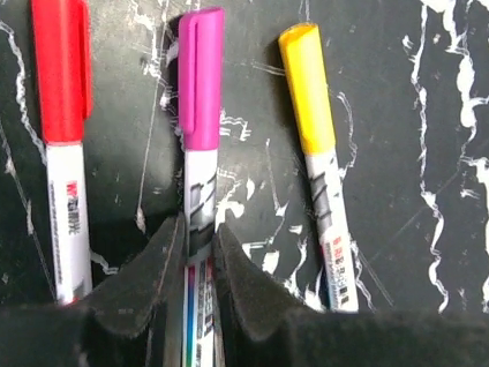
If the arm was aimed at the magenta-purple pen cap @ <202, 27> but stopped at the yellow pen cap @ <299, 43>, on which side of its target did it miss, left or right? right
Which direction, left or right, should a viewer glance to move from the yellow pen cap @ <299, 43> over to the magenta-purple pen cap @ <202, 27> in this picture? left
